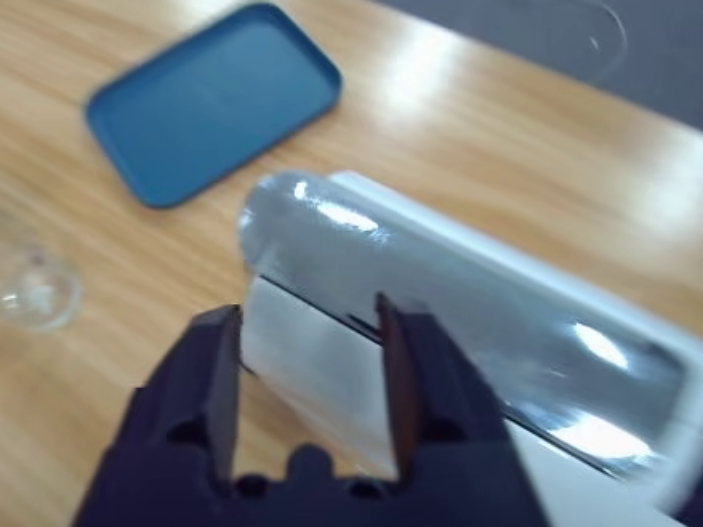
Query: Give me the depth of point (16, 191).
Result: Around 461 millimetres.
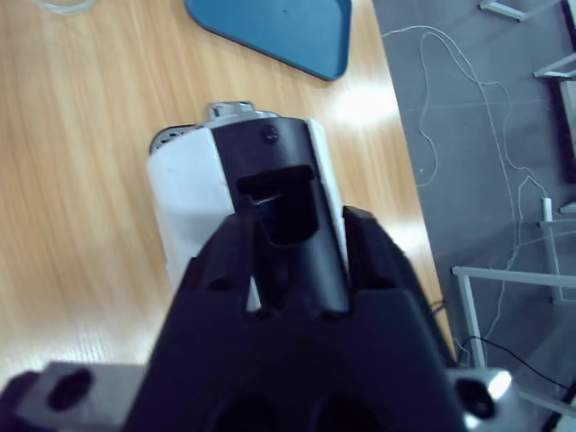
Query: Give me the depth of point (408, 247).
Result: Around 467 millimetres.
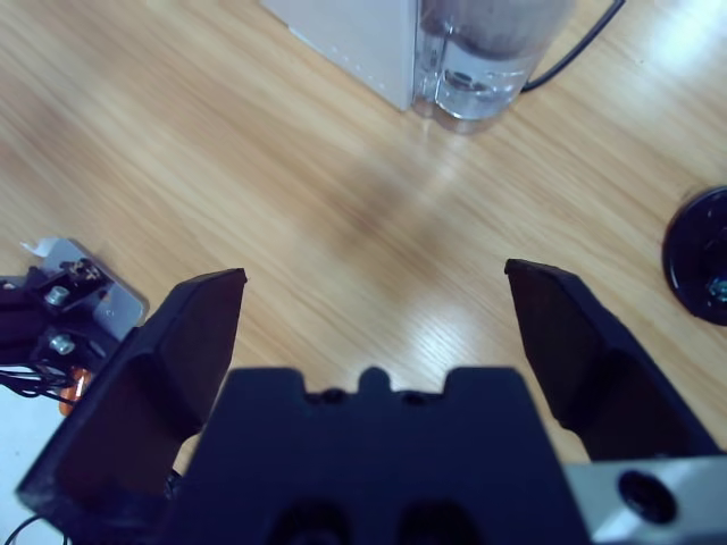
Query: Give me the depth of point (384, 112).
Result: Around 285 millimetres.
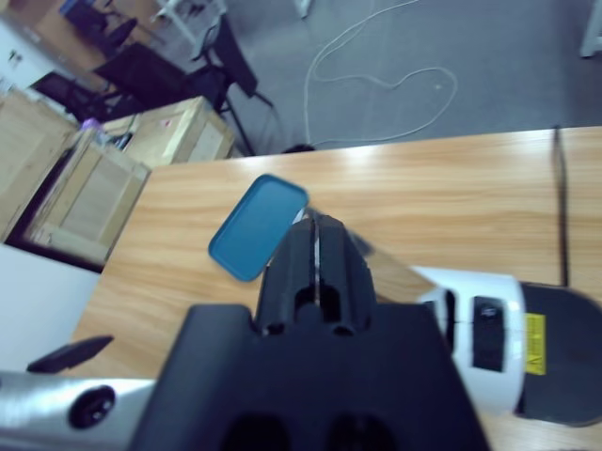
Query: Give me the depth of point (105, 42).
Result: Around 3047 millimetres.
